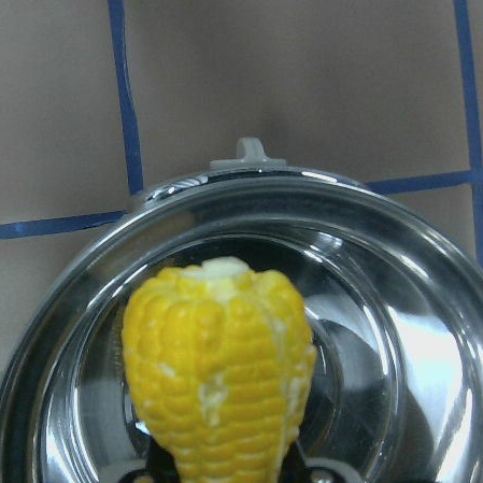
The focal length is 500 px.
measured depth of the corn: 0.124 metres.
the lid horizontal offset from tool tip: 0.106 metres to the right.
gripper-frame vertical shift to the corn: 0.038 metres up.
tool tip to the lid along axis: 0.086 metres.
